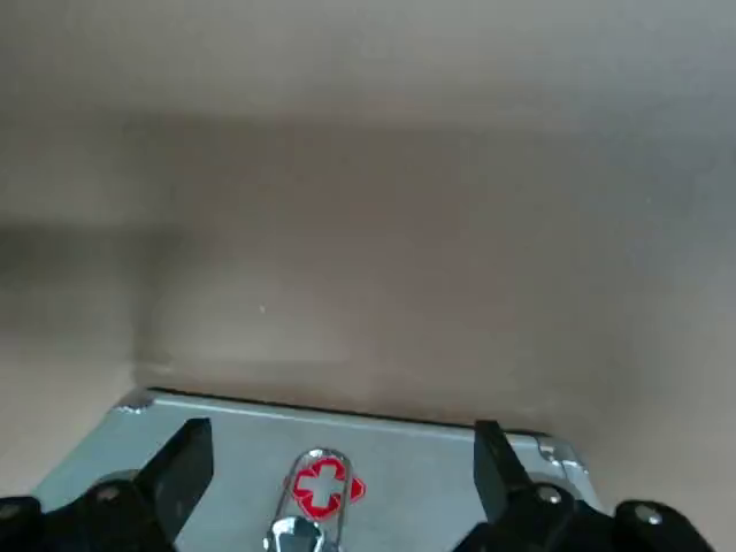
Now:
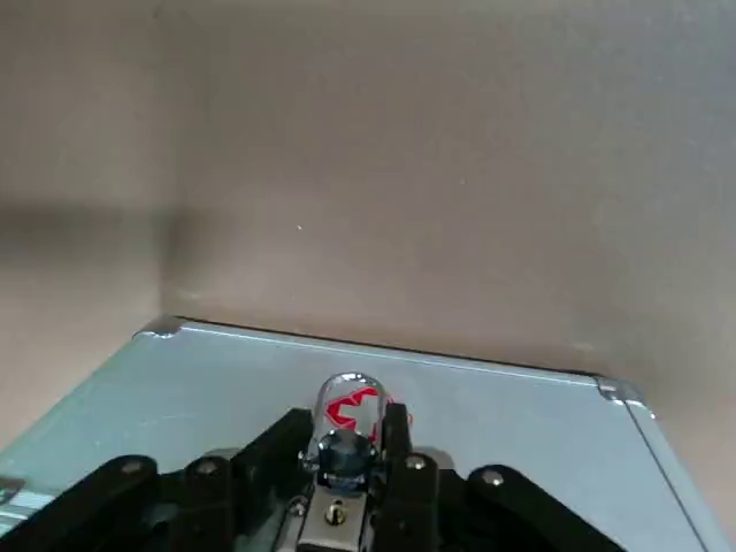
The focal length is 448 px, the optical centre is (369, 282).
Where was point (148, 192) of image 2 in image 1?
[122, 276]
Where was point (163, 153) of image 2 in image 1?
[135, 243]
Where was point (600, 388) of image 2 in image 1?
[541, 448]
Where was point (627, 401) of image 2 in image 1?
[563, 462]
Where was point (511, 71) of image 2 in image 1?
[447, 176]
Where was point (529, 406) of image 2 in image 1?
hidden
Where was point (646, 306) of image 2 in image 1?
[581, 372]
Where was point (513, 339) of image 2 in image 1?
[465, 403]
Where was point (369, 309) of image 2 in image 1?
[332, 379]
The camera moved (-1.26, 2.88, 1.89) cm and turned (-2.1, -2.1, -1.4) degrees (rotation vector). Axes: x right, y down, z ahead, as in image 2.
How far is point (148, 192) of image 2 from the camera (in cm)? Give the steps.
Match in image 1: (122, 276)
Lens distortion: small
Corrected for the turn = (122, 276) rotated by (2.1, 2.1, 1.4) degrees = (143, 254)
Disparity in y = 254 − 192 = 62 px
Pixels from centre = 254 − 282 = -28 px
Depth = (focal length × move down − pixels from centre × move ahead) ÷ disparity = (448 × 2.88 − (-28) × 1.89) ÷ 62 = (1290.24 − (-52.92)) ÷ 62 = 1343.16 ÷ 62 = 21.7 cm
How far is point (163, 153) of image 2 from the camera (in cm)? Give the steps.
Match in image 1: (135, 243)
Lens distortion: small
Corrected for the turn = (135, 243) rotated by (2.1, 2.1, 1.4) degrees = (156, 222)
Disparity in y = 222 − 153 = 69 px
Pixels from centre = 222 − 282 = -60 px
Depth = (focal length × move down − pixels from centre × move ahead) ÷ disparity = (448 × 2.88 − (-60) × 1.89) ÷ 69 = (1290.24 − (-113.4)) ÷ 69 = 1403.64 ÷ 69 = 20.3 cm
